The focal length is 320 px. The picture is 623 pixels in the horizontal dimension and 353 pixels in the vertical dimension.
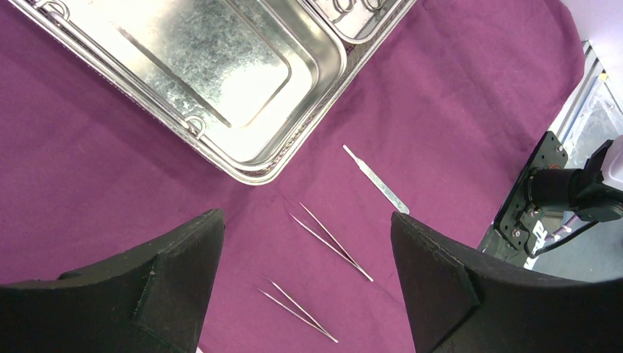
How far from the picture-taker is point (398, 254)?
136 millimetres

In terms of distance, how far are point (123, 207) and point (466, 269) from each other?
0.912 ft

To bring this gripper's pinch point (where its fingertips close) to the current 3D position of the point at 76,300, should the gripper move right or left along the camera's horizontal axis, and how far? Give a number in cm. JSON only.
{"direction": "left", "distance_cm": 3.9}

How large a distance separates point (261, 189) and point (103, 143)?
0.470 ft

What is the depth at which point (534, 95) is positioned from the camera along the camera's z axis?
506 mm

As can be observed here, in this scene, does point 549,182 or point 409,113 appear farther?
point 549,182

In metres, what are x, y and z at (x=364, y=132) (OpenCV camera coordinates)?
(0.062, -0.055, 0.372)

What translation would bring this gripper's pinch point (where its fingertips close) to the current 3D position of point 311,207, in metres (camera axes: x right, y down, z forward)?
(0.002, 0.013, 0.193)

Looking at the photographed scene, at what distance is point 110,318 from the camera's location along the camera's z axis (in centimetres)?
6.5

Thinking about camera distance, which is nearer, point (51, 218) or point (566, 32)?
point (51, 218)

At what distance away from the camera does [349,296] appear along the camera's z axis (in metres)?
0.361

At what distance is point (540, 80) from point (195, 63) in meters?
0.533

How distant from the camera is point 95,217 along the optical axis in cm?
26.3

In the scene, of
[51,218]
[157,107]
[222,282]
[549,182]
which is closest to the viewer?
[157,107]

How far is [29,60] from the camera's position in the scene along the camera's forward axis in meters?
0.246

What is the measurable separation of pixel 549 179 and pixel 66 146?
0.587 m

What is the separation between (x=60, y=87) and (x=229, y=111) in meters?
0.135

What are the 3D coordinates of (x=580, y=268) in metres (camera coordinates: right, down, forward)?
(0.477, 0.158, 0.557)

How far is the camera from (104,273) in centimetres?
7.3

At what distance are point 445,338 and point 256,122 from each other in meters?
0.265

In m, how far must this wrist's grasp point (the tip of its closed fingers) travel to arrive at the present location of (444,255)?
0.072

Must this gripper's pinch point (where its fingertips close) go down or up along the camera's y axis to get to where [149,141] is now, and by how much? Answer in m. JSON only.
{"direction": "up", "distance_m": 0.051}

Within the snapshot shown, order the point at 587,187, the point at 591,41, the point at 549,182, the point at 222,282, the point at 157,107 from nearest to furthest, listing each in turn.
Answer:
the point at 157,107
the point at 222,282
the point at 587,187
the point at 549,182
the point at 591,41

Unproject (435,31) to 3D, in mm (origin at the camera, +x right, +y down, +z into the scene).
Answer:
(165, -196, 418)

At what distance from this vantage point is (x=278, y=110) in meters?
0.326

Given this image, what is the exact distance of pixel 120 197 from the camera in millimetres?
270

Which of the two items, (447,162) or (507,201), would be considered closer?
(447,162)
